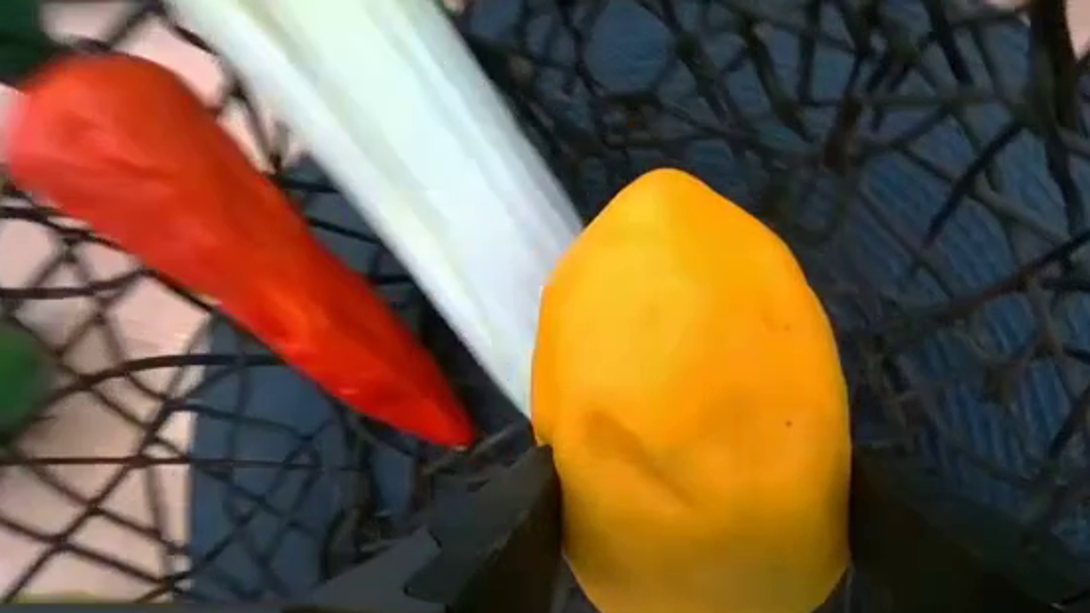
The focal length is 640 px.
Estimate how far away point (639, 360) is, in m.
0.09
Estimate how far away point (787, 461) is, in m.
0.09
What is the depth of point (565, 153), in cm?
21.5
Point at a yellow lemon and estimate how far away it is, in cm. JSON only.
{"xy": [694, 409], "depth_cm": 8.8}
